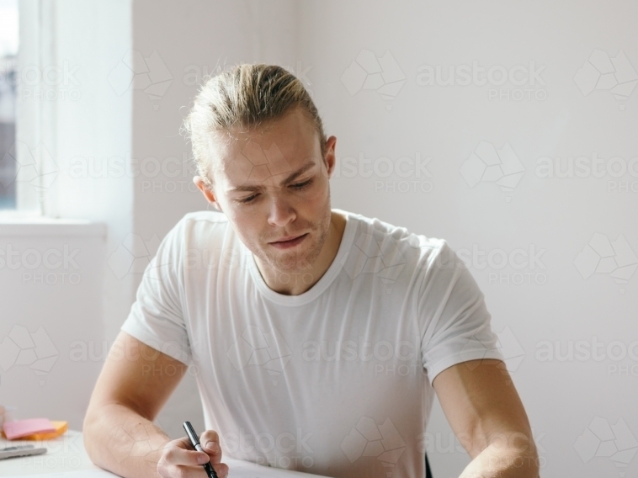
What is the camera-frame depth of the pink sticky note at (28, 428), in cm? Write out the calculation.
Opposite edges: (3, 431), (52, 423)
True size parallel to the image plane ≈ 10.5 cm
Apparent size = √((52 − 3)² + (431 − 423)²) = 50 px
Focal length ≈ 910 px
Depth = focal length × true size ÷ apparent size = 910 × 10.5 ÷ 50 = 191.1 cm
